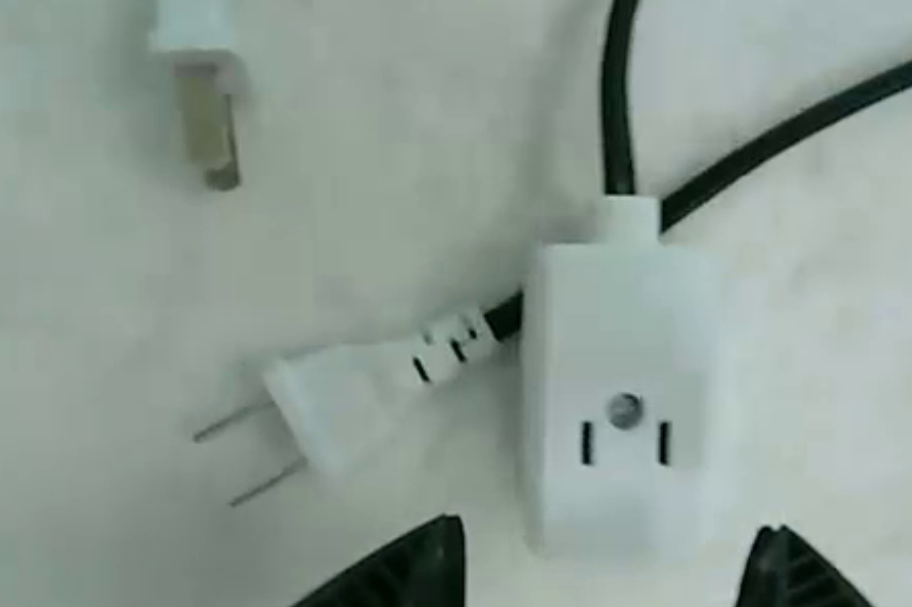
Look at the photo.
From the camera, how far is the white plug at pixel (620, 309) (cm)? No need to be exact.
14 centimeters.
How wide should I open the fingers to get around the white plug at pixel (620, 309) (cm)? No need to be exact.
3 centimeters.
